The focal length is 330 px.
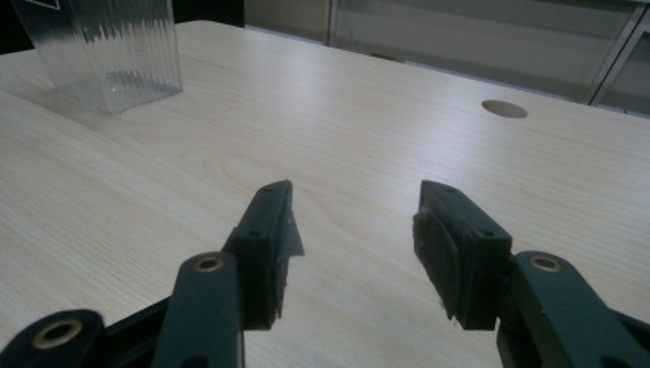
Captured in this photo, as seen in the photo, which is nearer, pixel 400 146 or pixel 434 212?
pixel 434 212

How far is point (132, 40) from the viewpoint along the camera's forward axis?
28.4 cm

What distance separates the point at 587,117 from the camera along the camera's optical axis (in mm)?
379

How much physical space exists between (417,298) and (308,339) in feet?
0.195

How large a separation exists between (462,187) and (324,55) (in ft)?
1.051

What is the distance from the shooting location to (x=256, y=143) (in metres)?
0.277

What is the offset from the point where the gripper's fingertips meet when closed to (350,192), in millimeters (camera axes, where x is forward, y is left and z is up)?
(121, -9, 0)

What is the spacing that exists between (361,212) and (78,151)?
8.46 inches

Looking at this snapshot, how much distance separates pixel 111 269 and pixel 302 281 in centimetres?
9.7

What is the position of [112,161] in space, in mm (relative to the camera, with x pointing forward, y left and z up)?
(240, 153, 16)

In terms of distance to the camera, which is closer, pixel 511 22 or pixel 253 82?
pixel 253 82

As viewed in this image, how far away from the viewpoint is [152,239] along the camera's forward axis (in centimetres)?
18.5

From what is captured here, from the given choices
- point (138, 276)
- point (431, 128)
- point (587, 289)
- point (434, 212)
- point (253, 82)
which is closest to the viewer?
point (587, 289)

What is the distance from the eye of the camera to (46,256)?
0.170 m

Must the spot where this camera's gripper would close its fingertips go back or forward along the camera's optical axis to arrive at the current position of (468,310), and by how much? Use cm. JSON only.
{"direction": "back", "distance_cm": 3.8}

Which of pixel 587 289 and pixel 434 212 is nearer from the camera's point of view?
pixel 587 289

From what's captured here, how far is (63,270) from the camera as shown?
0.540 feet

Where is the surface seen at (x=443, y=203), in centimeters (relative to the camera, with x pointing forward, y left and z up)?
(8.7, -3.1, -0.5)

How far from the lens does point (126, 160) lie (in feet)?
0.800

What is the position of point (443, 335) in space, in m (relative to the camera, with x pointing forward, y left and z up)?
(0.154, -0.055, -0.070)

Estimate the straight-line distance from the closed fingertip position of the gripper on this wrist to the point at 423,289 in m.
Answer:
0.089

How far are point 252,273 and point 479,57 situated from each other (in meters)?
1.669

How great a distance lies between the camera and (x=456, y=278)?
0.252ft

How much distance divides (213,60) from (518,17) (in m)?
1.376

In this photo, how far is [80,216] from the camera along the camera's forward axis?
195 millimetres

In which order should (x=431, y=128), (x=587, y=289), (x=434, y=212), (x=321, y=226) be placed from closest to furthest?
1. (x=587, y=289)
2. (x=434, y=212)
3. (x=321, y=226)
4. (x=431, y=128)

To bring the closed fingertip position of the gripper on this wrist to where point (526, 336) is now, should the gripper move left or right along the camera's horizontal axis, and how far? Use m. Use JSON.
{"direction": "right", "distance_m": 0.031}
